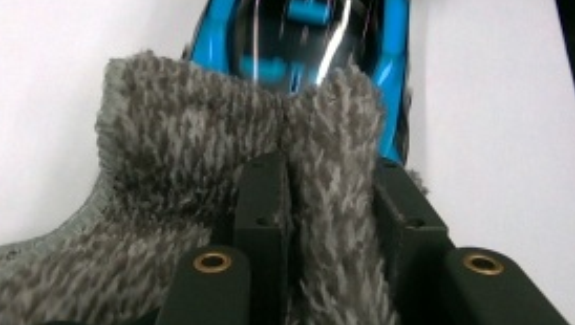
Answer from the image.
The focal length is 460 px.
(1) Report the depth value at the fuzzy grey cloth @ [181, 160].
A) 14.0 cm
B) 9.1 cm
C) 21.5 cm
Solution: B) 9.1 cm
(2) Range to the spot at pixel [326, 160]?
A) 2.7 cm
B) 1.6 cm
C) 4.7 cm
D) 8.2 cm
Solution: D) 8.2 cm
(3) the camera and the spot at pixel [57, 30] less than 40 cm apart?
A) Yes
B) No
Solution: A) Yes
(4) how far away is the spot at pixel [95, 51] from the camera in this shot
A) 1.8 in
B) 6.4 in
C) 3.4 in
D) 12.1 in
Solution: B) 6.4 in
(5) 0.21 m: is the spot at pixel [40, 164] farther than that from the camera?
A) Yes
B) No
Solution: B) No
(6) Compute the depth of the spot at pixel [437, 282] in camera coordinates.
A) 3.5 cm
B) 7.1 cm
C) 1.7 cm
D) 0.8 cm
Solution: B) 7.1 cm
